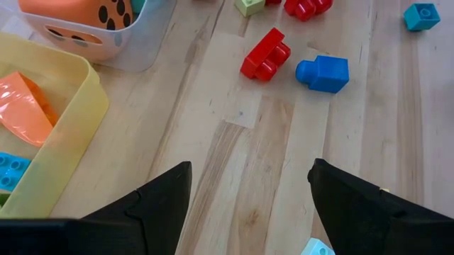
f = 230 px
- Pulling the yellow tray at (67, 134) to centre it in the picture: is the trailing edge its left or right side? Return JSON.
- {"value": "left"}
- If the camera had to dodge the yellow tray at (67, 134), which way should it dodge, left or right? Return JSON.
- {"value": "right"}
